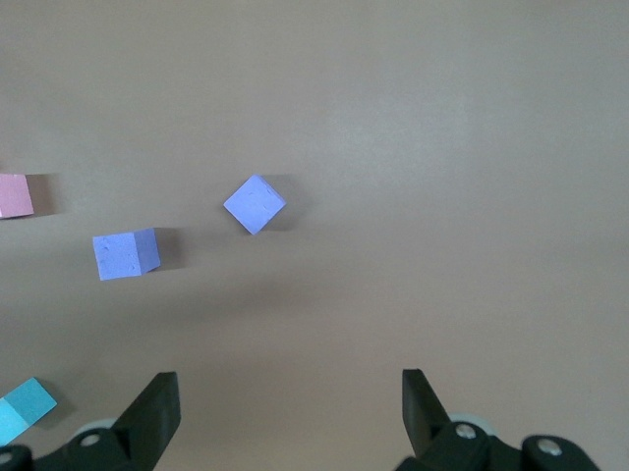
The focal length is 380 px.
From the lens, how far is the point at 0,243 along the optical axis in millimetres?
578

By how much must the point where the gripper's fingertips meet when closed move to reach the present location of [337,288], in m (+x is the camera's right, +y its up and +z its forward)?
(0.042, -0.019, 0.417)

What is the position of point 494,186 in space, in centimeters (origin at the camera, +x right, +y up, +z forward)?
(26.1, 7.4, 55.6)

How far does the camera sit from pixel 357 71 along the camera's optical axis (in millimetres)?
537

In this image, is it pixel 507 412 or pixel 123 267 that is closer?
pixel 123 267

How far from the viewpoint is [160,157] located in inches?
21.93

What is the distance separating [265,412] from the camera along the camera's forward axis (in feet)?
2.002

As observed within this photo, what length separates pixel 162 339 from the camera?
59.6 centimetres

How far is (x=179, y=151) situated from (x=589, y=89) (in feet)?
1.952

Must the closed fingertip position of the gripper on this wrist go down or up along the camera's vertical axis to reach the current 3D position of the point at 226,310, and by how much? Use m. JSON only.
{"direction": "down", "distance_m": 0.054}

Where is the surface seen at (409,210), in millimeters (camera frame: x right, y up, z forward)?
(137, 39, 563)

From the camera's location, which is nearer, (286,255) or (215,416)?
(286,255)

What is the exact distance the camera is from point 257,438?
0.617m

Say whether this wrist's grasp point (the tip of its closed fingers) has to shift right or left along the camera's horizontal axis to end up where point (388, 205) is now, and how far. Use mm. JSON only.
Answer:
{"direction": "right", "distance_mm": 117}

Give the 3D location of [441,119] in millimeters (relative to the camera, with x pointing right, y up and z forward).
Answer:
(180, 170, 544)

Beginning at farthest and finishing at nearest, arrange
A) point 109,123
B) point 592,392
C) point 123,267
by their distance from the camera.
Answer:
point 592,392 > point 109,123 > point 123,267

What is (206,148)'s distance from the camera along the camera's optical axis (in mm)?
555

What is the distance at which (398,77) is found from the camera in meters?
0.537

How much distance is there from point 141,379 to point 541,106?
73.5cm

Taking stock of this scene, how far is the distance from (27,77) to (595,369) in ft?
3.156

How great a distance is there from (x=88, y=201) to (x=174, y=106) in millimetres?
194

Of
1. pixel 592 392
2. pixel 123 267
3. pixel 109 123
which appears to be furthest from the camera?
pixel 592 392

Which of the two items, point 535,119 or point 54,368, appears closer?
point 535,119

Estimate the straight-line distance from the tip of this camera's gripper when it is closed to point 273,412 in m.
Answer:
0.503

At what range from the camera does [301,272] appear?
0.578 metres

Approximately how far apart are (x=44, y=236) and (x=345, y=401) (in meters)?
0.533

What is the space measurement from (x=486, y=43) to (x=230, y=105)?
1.220 ft
